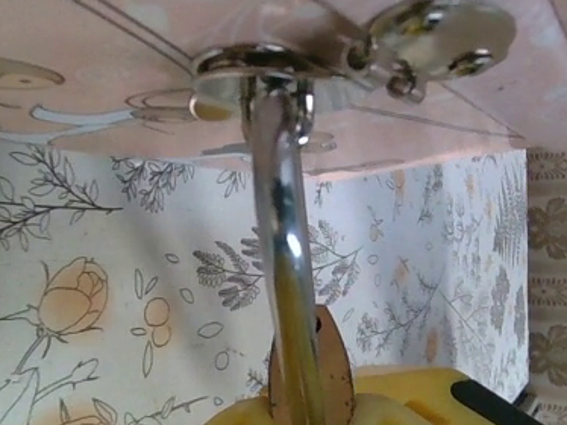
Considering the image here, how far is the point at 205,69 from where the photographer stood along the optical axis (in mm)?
70

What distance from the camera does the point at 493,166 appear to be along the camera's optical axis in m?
0.481

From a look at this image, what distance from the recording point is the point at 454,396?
12.0cm

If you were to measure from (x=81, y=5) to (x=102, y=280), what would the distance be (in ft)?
0.305

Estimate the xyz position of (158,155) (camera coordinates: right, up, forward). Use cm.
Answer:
(-2.8, 1.3, 13.3)

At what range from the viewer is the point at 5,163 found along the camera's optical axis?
121 mm

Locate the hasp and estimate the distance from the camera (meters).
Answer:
(263,66), 0.066 meters

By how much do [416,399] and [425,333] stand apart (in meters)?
0.223

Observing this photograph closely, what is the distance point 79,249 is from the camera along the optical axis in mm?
136

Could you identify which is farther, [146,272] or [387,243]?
[387,243]

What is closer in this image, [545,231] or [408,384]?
[408,384]

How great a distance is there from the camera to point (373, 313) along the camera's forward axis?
0.272 meters

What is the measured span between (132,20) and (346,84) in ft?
0.093

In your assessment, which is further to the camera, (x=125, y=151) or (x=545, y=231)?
(x=545, y=231)

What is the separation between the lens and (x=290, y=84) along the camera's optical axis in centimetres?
6.9

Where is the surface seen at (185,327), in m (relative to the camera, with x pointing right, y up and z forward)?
(-0.027, -0.032, 0.165)

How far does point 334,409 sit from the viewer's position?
8.4cm

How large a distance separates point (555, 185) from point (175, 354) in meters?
0.580
